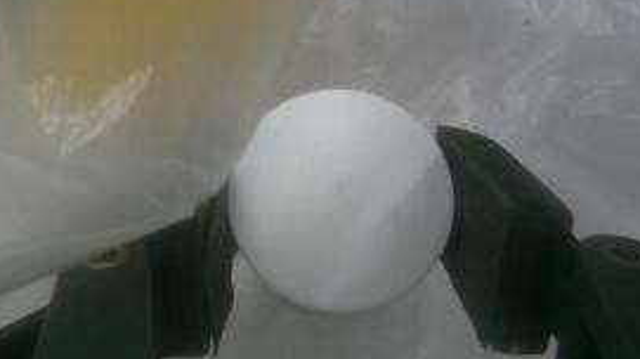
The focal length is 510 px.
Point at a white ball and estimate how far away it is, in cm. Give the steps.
Location: (338, 178)
Edge pixels: (230, 200), (452, 200)
Size in the image = 452 - 230 = 222 px
Real size ≈ 3.3 cm
Depth = focal length · real size / size in the image = 510 · 3.3 / 222 = 7.6 cm
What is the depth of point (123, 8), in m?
0.156
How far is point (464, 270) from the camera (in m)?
0.079
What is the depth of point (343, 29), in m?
0.167
